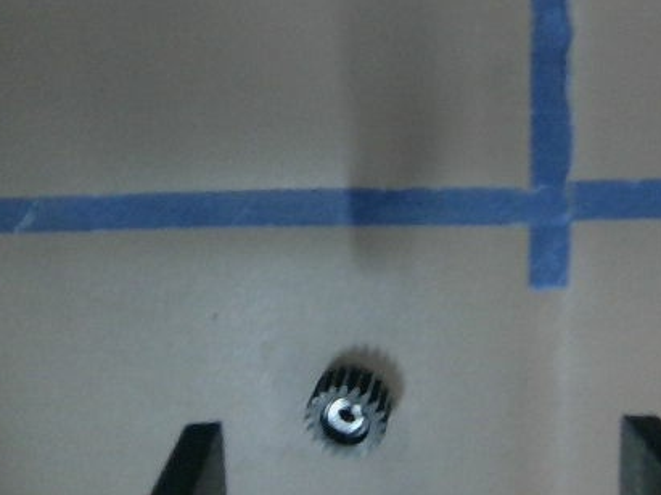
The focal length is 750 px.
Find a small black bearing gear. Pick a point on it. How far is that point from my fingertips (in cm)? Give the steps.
Where the fingertips would meet: pixel (418, 446), depth ≈ 16.0 cm
Small black bearing gear: pixel (351, 405), depth ≈ 19.8 cm
Ahead = object depth − fingertip depth = 19.8 − 16.0 = 3.8 cm
Right of the fingertips ≈ -1.5 cm
Down from the fingertips ≈ 0.3 cm
Total distance = √(ahead² + right² + down²) = √(3.8² + (-1.5)² + 0.3²) = 4.1 cm
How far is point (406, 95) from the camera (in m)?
0.181
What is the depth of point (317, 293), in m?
0.198
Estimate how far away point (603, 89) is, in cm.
17.3
